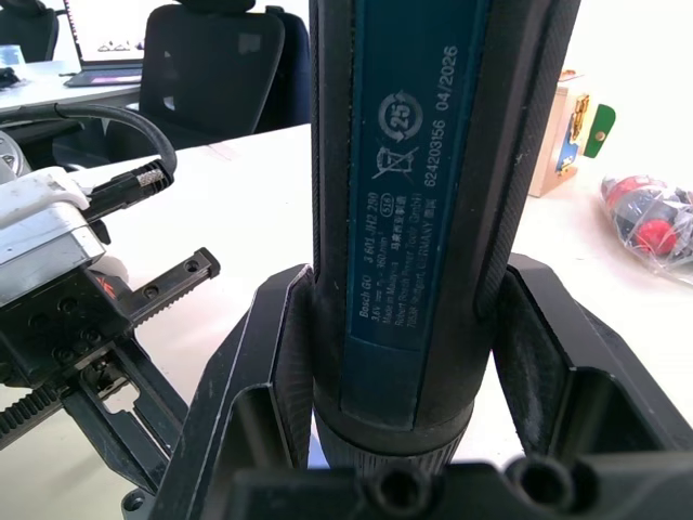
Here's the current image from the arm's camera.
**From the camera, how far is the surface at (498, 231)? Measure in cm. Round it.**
7

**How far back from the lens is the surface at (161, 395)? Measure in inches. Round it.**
6

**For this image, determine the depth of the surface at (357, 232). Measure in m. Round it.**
0.07

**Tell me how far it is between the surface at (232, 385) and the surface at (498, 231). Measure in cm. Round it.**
5

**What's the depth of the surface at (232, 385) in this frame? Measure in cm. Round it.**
6

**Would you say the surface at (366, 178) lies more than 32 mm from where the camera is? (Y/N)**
Y.

